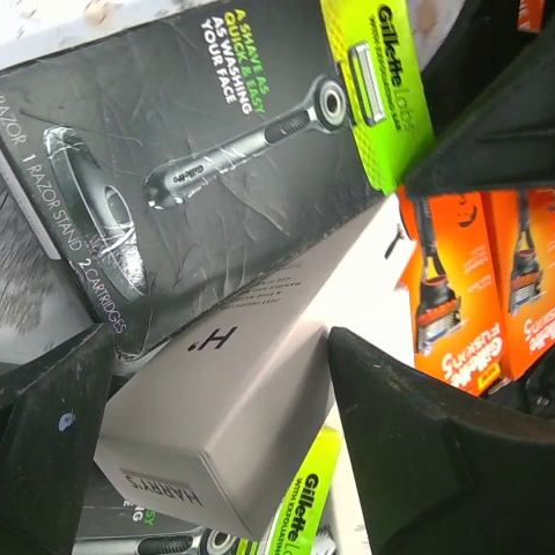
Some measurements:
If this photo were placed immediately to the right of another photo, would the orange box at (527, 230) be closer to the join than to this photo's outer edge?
no
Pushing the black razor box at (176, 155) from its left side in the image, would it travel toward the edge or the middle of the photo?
the middle
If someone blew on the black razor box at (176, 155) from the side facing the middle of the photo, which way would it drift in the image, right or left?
left
